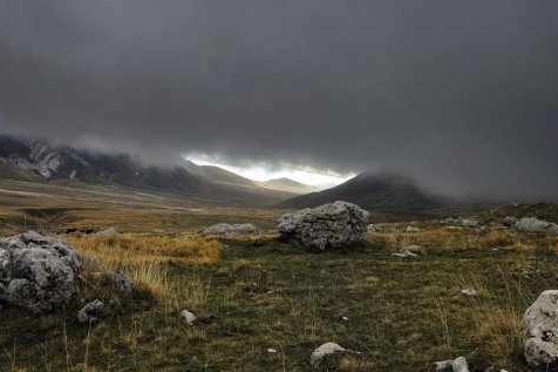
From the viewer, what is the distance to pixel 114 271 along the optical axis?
13.8 meters

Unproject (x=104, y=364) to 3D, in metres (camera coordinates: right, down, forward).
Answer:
(-3.34, 3.45, 8.35)

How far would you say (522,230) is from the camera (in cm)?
3450

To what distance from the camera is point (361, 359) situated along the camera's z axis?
7976 mm

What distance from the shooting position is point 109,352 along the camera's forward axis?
8865 mm

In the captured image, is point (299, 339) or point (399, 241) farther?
point (399, 241)

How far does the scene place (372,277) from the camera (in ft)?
54.5

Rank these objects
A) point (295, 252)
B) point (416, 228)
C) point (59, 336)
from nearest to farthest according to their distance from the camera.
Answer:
point (59, 336) < point (295, 252) < point (416, 228)

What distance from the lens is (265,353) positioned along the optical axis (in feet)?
28.4

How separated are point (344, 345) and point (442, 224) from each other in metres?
43.8

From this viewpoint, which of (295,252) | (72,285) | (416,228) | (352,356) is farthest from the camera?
(416,228)

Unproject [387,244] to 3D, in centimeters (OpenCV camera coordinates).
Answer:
(758, 411, 2887)

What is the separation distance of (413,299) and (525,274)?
5.59 metres

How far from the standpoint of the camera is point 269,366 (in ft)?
26.1

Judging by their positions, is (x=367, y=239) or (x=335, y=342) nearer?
(x=335, y=342)

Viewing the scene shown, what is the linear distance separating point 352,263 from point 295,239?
793 cm

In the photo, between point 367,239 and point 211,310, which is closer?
point 211,310

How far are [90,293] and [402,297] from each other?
9210 millimetres

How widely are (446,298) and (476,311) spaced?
1.80m

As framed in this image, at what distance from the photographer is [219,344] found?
9228mm

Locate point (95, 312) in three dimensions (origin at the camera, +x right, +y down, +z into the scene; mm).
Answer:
(-4698, 3273, 11152)

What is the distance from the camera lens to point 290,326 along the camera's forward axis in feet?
34.0

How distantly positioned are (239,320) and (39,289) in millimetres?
5375
